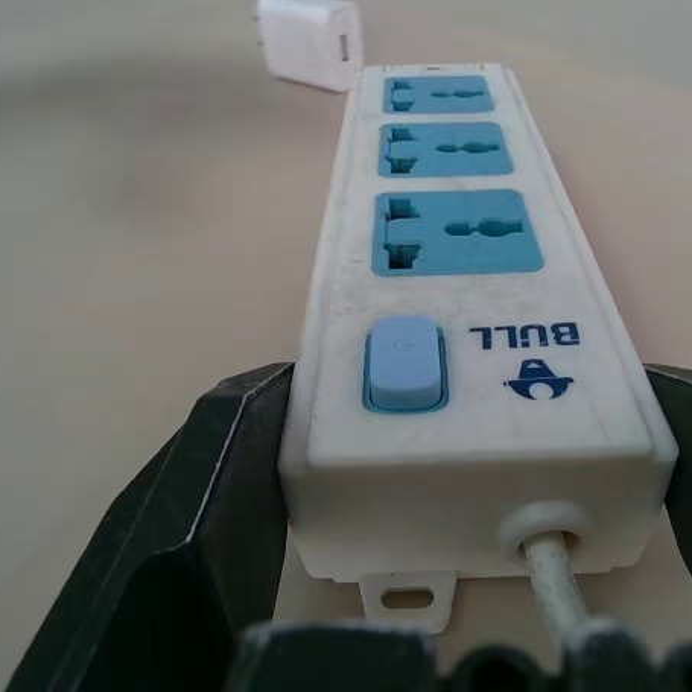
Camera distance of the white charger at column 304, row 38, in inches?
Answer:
I'd estimate 9.9 in.
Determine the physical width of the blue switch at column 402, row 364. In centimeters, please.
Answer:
Roughly 1.1 cm.
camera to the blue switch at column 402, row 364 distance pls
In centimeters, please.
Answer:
Approximately 8.4 cm.
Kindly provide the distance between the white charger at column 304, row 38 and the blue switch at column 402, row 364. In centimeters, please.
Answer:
About 21.6 cm.
